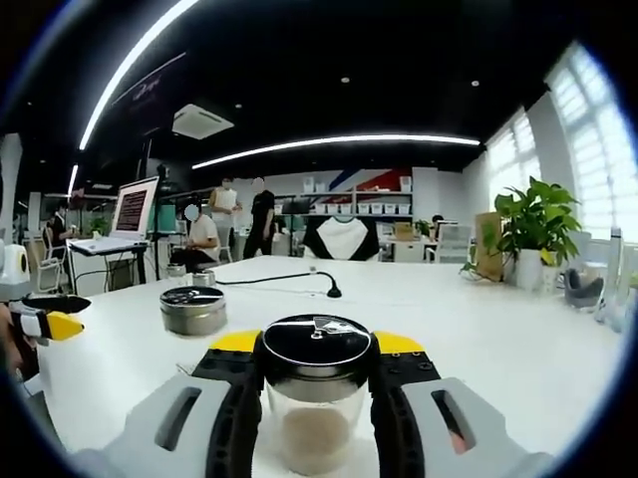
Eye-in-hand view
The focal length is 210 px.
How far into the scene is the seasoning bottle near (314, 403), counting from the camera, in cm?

Its depth is about 7.3 centimeters.

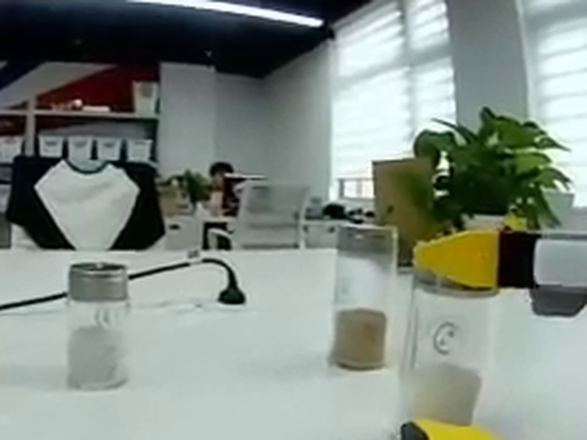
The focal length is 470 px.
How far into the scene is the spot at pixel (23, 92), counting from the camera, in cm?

Its depth is about 425.2 centimeters.

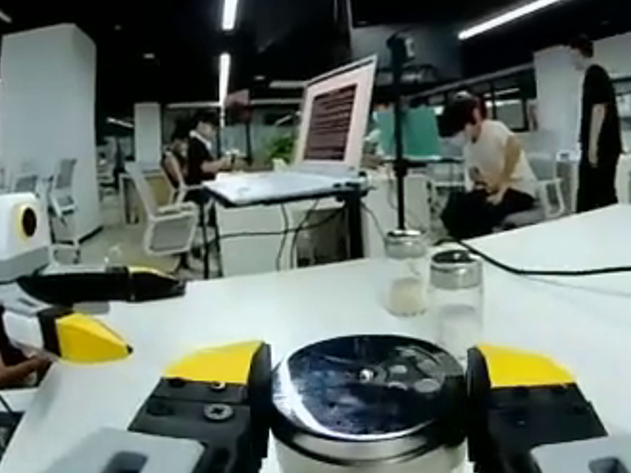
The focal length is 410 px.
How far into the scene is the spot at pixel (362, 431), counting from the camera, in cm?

Its depth is about 7.8 centimeters.

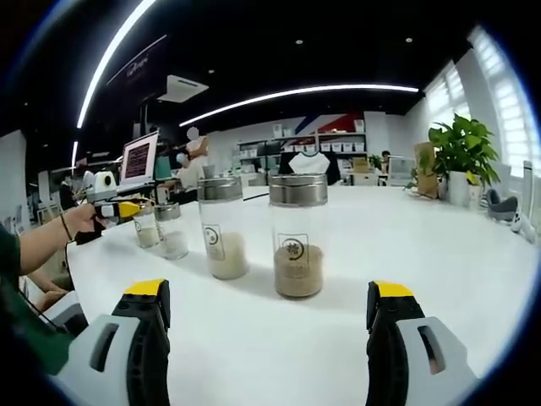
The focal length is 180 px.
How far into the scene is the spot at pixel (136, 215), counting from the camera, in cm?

Its depth is about 27.1 centimeters.

